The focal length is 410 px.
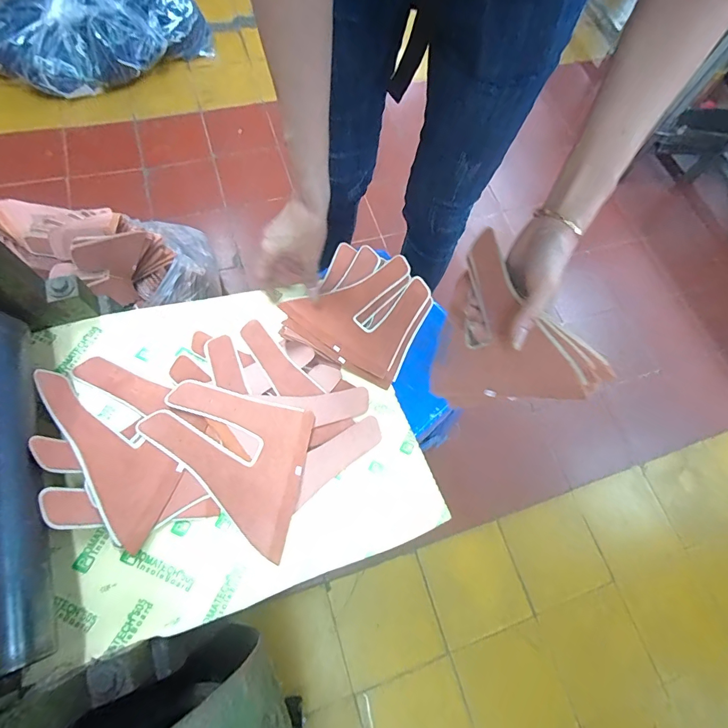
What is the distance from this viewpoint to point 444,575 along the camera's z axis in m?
0.891

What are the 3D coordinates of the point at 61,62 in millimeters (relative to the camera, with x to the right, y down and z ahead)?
(-882, -880, 1203)

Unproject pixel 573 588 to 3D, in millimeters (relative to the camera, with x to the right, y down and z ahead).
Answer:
(445, 478, 876)

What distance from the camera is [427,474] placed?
0.485 meters

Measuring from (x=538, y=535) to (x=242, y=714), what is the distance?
2.755 feet

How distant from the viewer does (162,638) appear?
368mm

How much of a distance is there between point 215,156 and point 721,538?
162.6 centimetres

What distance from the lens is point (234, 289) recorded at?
1089 millimetres

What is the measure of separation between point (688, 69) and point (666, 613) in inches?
39.64

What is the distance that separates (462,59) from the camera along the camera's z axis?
449mm

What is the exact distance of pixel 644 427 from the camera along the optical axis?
1.047 metres

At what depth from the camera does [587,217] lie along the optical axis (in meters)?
0.359

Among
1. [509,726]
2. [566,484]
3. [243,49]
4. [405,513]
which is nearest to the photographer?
[405,513]

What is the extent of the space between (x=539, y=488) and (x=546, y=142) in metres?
0.988

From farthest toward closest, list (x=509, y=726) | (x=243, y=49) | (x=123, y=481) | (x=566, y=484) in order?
(x=243, y=49) → (x=566, y=484) → (x=509, y=726) → (x=123, y=481)

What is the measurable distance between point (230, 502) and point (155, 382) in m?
0.156

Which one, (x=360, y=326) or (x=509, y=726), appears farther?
(x=509, y=726)

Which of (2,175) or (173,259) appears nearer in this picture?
(173,259)

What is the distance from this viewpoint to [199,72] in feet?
4.377

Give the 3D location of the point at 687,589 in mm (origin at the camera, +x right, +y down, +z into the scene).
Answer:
(693, 483, 882)

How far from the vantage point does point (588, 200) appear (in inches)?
13.96

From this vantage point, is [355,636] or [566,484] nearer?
[355,636]

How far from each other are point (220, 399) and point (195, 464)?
0.071 metres
